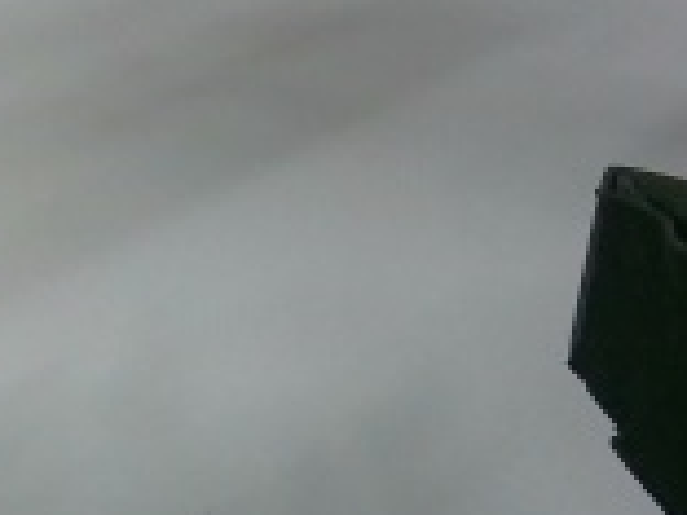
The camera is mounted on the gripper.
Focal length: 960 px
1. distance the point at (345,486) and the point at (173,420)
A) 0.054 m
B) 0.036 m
B) 0.036 m
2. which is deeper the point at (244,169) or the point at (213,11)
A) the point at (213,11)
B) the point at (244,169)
A) the point at (213,11)
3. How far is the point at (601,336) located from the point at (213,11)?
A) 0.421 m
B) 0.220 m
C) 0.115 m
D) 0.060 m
B) 0.220 m
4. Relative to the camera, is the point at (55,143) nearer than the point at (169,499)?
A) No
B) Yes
A) No
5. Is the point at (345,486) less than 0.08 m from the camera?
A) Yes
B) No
B) No
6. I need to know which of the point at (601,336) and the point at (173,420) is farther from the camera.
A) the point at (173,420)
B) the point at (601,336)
A) the point at (173,420)
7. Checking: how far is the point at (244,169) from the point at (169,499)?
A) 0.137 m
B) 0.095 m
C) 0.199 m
B) 0.095 m
